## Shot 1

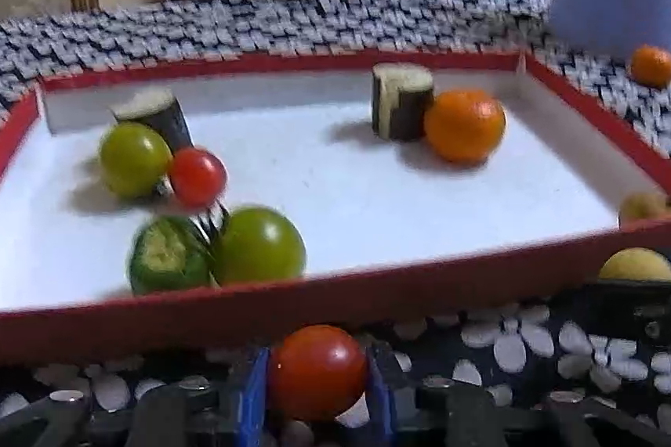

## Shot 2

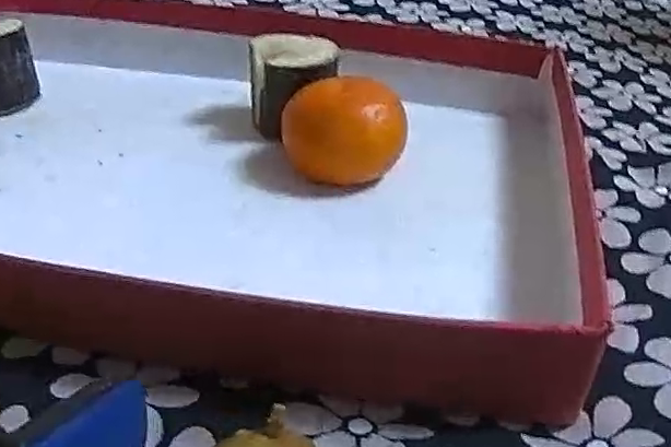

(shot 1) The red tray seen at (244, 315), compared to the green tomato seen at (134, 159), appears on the right side in the image.
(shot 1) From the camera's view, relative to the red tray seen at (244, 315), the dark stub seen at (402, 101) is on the right.
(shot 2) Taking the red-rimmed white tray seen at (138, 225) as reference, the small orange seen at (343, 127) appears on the right side in the photo.
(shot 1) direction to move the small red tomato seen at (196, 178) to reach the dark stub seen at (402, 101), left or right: right
